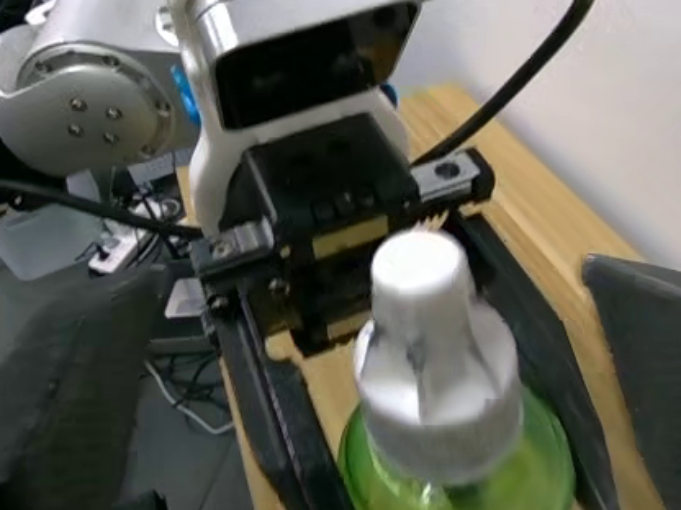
**Question:** How wide should I open the fingers to get around the white cap? Answer in a sentence.
**Answer:** The white cap is roughly 2.5 cm across.

**Question:** distance camera the bottle
Answer in a sentence.
**Answer:** The distance between the lens and the bottle is 10.3 cm.

